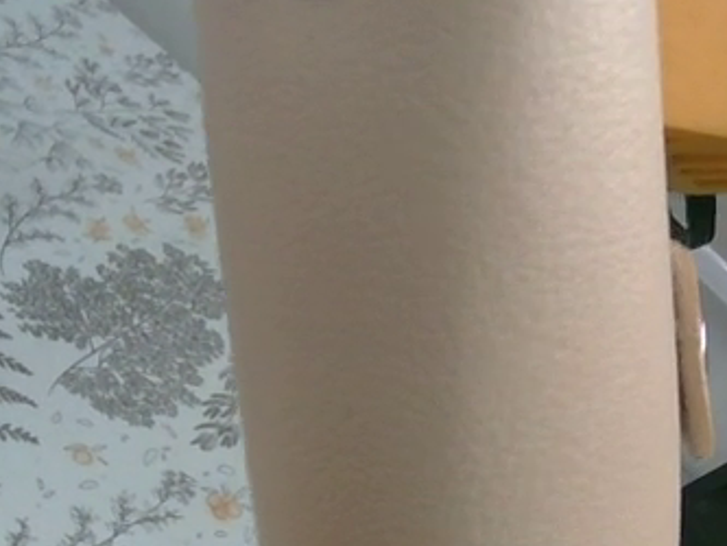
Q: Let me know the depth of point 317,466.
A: 5.7 cm
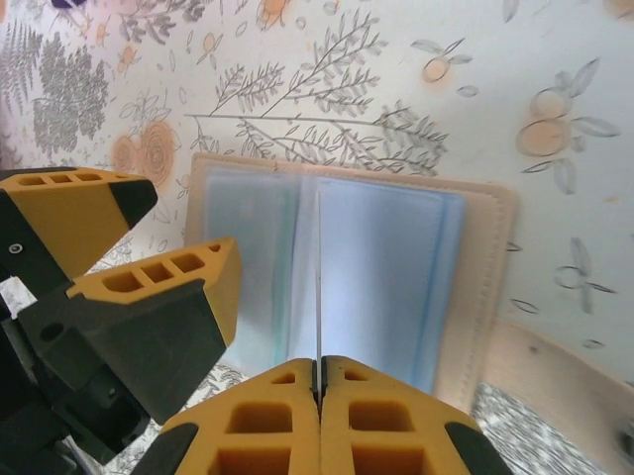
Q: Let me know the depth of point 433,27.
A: 13.5 cm
